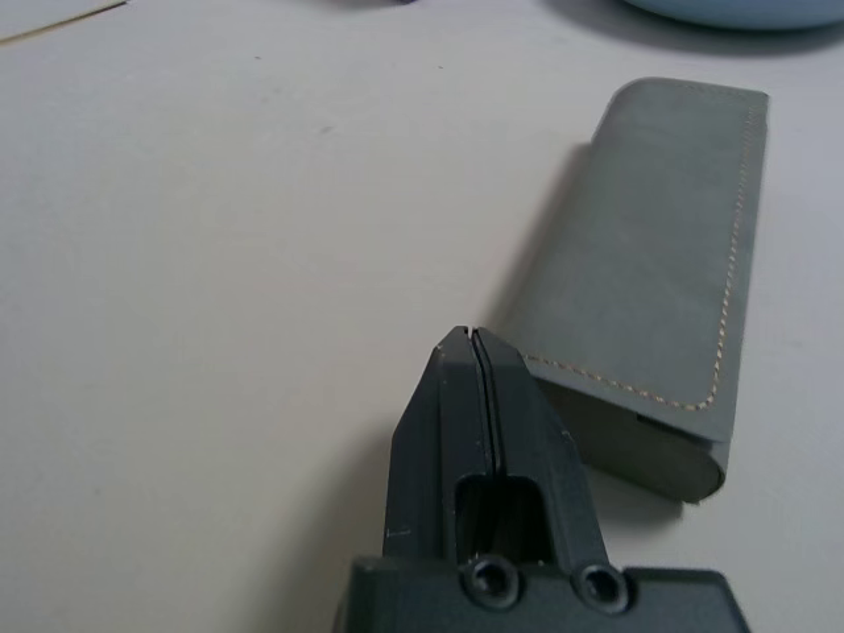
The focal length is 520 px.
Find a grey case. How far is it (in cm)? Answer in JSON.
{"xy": [625, 319], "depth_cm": 13.6}
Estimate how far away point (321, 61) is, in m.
0.307
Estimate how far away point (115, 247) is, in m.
0.201
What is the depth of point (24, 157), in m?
0.241
